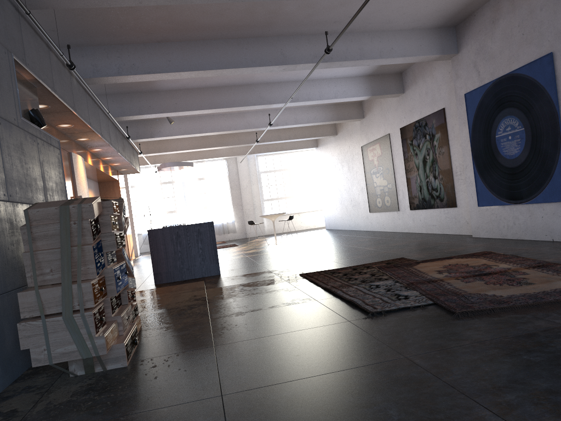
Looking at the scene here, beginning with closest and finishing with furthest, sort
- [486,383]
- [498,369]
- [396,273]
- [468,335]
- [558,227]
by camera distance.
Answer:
[486,383] < [498,369] < [468,335] < [396,273] < [558,227]

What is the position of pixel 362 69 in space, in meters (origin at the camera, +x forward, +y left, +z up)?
(11.17, -1.42, 3.48)

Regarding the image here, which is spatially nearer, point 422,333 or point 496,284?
point 422,333

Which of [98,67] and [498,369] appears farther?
[98,67]

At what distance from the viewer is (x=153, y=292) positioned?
7.43 m

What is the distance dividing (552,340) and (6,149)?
14.0ft

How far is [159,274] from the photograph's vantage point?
8.45m

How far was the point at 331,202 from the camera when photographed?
1953 cm

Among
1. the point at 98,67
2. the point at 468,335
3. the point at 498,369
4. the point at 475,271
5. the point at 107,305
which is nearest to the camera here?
the point at 498,369

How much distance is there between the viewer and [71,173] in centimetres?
818

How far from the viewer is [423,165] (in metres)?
11.5

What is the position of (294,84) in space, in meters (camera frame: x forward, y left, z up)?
(11.35, 0.16, 3.20)

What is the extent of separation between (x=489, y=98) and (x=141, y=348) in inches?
276

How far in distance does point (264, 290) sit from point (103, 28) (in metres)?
4.53

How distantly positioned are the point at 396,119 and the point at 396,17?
4510 mm

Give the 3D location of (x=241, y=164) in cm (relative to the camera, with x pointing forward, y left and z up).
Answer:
(2232, 276, 262)

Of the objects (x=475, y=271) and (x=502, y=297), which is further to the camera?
(x=475, y=271)

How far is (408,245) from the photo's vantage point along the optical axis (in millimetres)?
9354

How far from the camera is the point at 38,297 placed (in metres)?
3.23

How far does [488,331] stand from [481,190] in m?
6.20

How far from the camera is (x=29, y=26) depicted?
514cm

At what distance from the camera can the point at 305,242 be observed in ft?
46.3

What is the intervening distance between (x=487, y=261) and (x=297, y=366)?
375 centimetres
